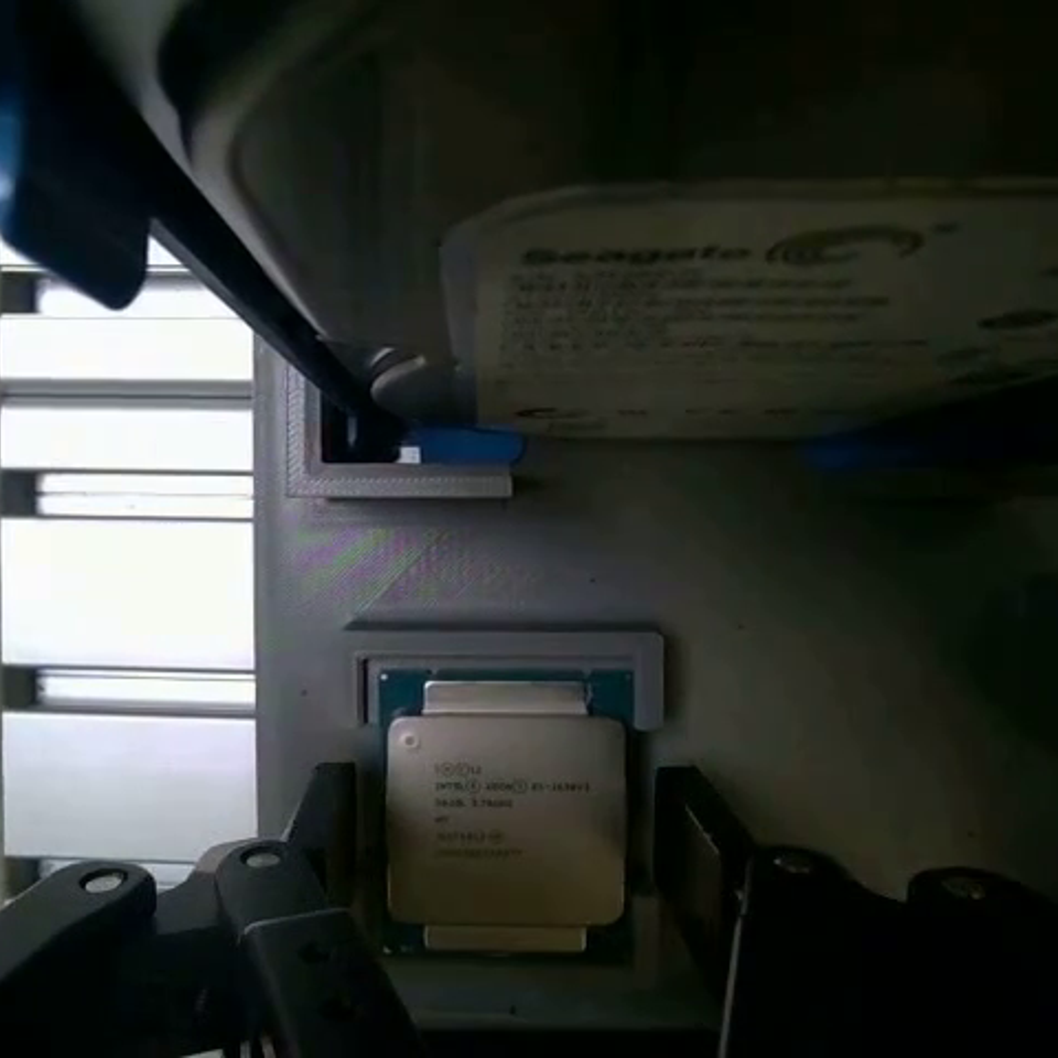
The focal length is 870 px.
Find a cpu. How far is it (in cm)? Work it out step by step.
Pixel: (508, 821)
Opposite edges: (505, 679), (505, 951)
Span in the image = 951 − 679 = 272 px
Actual span ≈ 4.7 cm
Distance = focal length × actual span / span in the image = 870 × 4.7 / 272 = 15.0 cm
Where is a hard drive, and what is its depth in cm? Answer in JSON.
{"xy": [792, 309], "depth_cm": 6.2}
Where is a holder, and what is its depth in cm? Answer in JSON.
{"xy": [505, 646], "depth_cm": 15.3}
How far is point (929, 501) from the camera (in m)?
0.158
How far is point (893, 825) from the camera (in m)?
0.161
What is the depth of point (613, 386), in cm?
9.7
